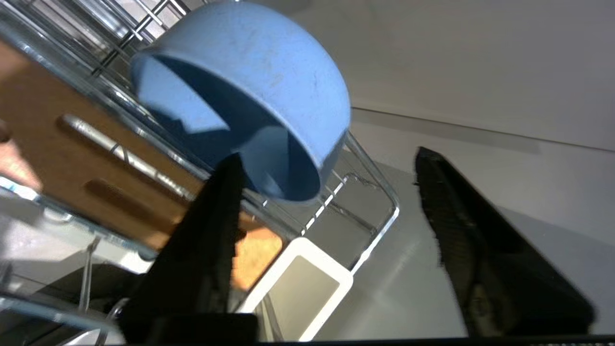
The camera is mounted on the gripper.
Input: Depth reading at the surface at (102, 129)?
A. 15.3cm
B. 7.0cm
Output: A
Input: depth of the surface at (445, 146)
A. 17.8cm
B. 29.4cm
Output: B
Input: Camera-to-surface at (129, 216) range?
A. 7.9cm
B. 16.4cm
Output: B
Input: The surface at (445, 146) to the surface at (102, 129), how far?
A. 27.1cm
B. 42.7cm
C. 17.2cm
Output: A
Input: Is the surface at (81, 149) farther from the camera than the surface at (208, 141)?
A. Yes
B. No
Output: B
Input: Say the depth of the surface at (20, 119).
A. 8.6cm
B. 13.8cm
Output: B
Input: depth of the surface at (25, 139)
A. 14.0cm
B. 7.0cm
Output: A
